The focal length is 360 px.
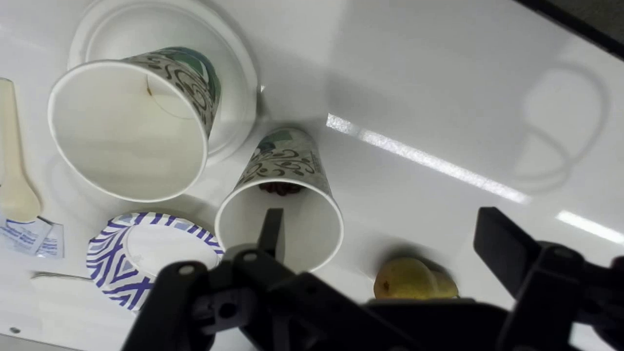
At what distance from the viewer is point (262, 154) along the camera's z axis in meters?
0.267

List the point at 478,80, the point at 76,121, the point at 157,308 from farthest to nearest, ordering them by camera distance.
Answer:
the point at 478,80, the point at 76,121, the point at 157,308

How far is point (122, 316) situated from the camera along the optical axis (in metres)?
0.458

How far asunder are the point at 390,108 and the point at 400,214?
0.120 meters

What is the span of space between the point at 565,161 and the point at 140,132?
0.383m

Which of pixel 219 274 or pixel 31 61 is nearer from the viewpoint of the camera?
pixel 219 274

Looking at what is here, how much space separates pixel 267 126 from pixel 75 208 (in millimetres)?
223

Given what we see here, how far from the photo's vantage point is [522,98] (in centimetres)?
31.6

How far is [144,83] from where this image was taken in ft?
0.947

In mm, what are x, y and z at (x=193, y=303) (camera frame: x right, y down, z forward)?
(-33, 35, 99)

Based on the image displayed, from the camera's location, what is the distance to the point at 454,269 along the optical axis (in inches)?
16.54

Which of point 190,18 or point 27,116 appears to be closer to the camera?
point 190,18

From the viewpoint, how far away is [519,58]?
299 millimetres

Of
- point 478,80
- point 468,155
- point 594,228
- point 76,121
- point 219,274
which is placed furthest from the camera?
point 594,228

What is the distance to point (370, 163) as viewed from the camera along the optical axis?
0.346 m

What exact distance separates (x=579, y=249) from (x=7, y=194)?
60.9cm

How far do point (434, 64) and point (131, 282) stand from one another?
0.388 m

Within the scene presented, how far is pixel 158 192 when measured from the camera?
231mm

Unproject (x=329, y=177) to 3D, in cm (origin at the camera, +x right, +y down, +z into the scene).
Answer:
(1.5, 0.0, 35.4)

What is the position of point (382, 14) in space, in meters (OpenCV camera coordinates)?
(0.054, -0.128, 0.280)

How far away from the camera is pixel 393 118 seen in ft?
1.061

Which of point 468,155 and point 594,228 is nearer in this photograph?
point 468,155

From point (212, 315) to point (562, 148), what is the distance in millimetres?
359
